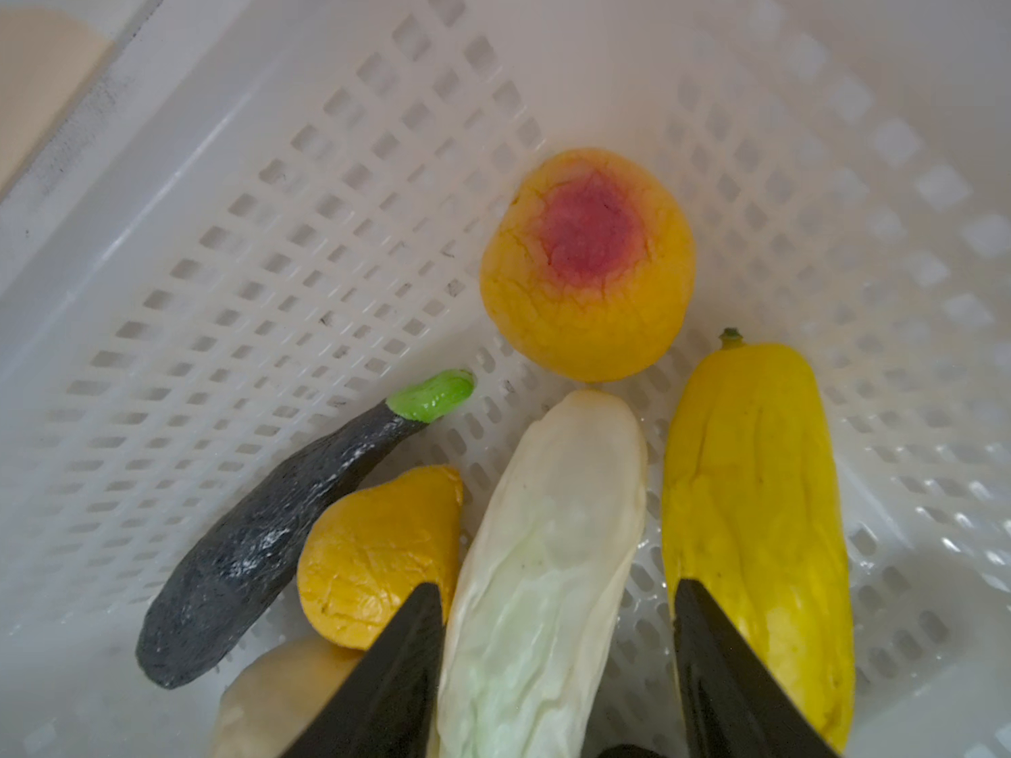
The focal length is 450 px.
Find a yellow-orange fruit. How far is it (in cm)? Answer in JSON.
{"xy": [589, 257], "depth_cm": 11.3}
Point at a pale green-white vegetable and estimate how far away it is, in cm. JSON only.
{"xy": [543, 572], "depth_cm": 13.2}
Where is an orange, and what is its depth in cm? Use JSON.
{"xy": [381, 544], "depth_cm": 13.7}
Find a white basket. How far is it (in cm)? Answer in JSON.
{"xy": [908, 128], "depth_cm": 7.6}
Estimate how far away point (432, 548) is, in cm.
14.2
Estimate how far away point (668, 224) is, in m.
0.118
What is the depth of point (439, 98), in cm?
11.1
